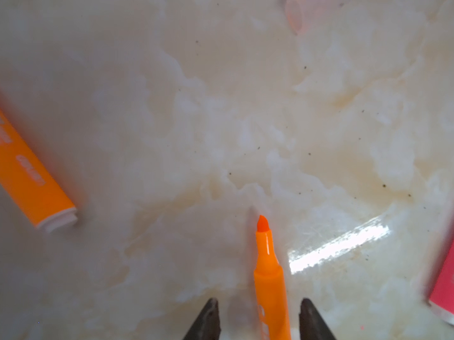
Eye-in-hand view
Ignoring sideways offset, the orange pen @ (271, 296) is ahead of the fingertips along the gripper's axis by 0.01 metres.
